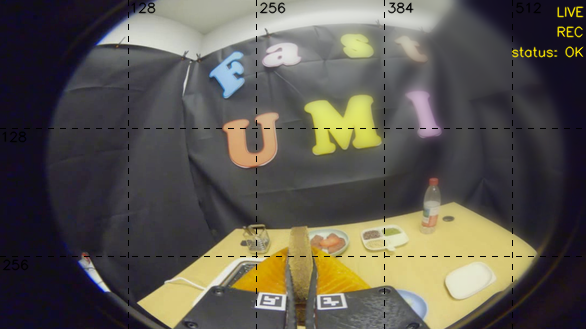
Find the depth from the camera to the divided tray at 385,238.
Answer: Approx. 52.0 cm.
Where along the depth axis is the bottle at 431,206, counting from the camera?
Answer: Approx. 45.0 cm.
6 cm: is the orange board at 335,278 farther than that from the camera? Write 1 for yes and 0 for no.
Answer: 1
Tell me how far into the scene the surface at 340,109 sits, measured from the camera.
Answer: Approx. 85.6 cm.
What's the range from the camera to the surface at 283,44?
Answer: Approx. 86.7 cm.
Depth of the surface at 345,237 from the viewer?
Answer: Approx. 59.7 cm.
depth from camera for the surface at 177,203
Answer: Approx. 78.6 cm.
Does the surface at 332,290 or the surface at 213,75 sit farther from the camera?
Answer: The surface at 213,75.
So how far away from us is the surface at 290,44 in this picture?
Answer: Approx. 85.8 cm.
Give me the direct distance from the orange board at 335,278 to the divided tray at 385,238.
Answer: Approx. 58.4 cm.
